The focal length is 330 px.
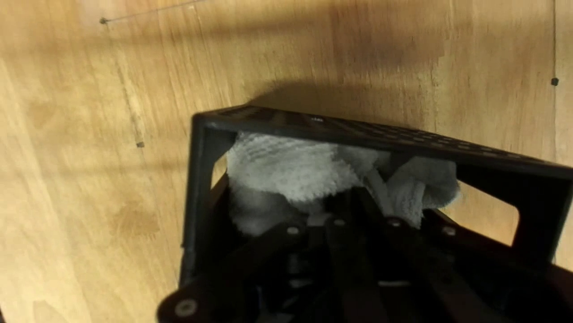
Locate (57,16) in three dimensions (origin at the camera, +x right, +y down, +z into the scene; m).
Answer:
(-0.156, -0.100, 0.223)

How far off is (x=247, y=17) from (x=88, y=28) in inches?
4.29

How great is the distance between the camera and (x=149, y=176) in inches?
9.76

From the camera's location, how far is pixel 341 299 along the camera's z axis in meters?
0.08

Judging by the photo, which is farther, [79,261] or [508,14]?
[79,261]

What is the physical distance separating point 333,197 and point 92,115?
0.622ft

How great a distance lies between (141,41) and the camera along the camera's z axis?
227 millimetres

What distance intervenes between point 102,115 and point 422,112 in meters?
0.23

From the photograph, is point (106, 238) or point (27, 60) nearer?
point (27, 60)

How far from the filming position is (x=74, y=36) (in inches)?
8.91

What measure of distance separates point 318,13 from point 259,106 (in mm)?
77

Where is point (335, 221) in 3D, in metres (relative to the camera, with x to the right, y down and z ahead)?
(0.019, 0.022, 0.127)

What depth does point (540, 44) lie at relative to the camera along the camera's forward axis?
22.9cm

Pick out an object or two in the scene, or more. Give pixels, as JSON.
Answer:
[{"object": "fluffy white cloth towel", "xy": [291, 168]}]

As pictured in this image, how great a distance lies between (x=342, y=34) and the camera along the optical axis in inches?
8.95

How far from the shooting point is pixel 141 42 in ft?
0.75

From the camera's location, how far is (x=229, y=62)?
9.08 inches

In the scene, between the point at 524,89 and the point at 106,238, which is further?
the point at 106,238
